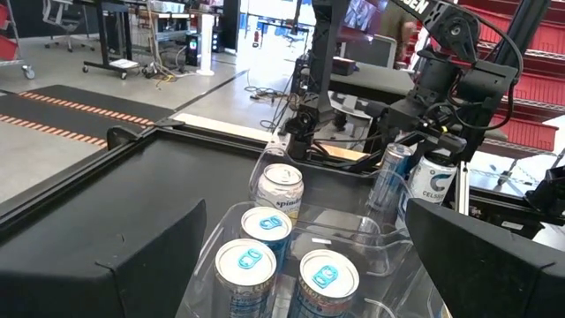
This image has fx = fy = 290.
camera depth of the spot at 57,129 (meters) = 2.514
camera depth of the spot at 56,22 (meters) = 4.719
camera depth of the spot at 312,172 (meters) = 0.707
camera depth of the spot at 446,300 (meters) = 0.086
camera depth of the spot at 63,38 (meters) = 5.081
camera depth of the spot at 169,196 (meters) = 0.537
